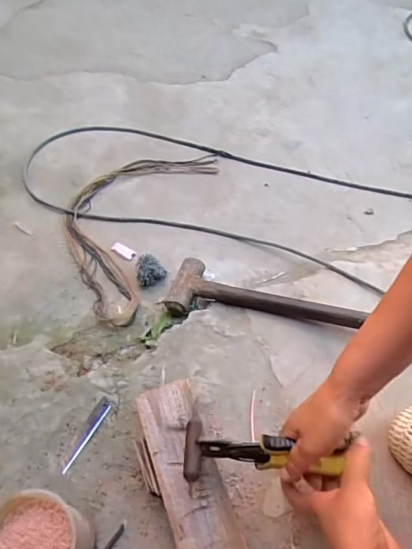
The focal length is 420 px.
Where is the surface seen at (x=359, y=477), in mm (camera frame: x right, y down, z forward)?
(144, 190, 397)

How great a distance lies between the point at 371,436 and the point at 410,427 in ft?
0.171

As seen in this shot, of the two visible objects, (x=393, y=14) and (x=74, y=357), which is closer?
(x=74, y=357)

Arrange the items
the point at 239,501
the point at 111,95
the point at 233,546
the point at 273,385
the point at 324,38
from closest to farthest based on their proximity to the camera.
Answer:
the point at 233,546 < the point at 239,501 < the point at 273,385 < the point at 111,95 < the point at 324,38

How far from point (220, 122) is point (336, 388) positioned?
0.720 meters

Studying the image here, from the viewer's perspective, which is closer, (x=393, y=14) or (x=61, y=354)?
(x=61, y=354)

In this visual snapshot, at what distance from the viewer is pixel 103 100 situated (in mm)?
997

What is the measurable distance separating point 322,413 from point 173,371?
0.828 feet

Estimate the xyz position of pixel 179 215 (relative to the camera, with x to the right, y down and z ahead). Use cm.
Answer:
(-5.0, -11.3, 81.2)

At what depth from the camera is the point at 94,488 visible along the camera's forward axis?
1.715ft

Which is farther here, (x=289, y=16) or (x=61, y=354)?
(x=289, y=16)

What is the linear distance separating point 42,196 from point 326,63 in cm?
77.0

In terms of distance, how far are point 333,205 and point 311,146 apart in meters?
0.172

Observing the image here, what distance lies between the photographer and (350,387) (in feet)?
1.335

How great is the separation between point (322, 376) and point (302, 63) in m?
0.834

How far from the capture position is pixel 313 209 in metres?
0.824

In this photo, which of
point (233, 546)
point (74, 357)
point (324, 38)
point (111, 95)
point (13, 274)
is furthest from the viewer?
point (324, 38)

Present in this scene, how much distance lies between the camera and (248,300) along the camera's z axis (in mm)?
663

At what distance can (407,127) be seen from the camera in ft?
3.157

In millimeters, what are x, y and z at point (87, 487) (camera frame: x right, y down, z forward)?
(-146, 263, 524)

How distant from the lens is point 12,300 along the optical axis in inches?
27.88

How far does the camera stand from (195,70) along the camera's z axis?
3.471ft

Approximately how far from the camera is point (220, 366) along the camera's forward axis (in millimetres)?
609
